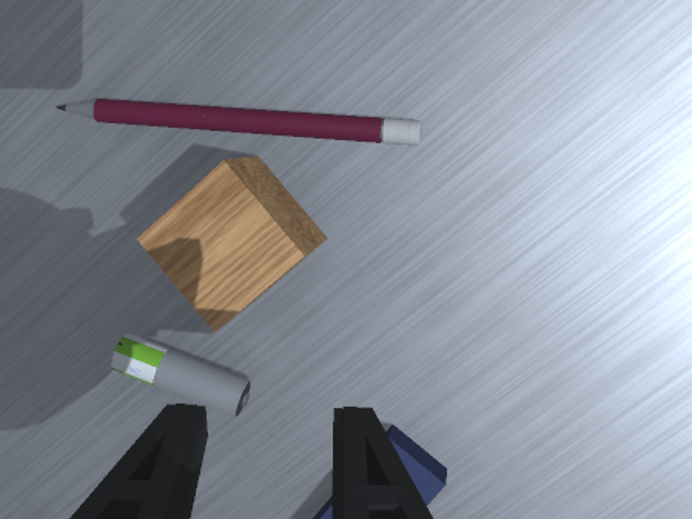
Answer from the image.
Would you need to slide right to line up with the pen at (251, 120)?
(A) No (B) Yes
A
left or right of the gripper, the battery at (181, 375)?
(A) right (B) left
B
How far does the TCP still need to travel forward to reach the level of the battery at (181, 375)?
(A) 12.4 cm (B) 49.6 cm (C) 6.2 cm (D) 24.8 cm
A
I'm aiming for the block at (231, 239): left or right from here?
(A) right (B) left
B
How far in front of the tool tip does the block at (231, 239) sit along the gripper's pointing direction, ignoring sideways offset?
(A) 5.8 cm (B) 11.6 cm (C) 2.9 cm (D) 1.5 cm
B
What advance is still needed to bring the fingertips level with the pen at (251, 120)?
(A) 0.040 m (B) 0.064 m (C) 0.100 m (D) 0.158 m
D
